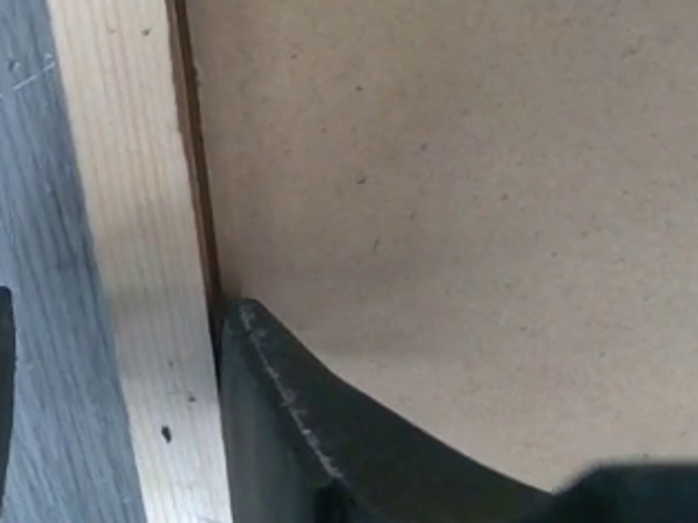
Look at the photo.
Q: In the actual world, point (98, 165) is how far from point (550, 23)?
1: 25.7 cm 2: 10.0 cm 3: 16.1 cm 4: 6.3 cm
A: 4
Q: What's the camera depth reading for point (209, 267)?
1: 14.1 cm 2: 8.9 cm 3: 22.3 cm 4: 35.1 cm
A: 1
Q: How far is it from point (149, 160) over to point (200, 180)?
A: 1.6 cm
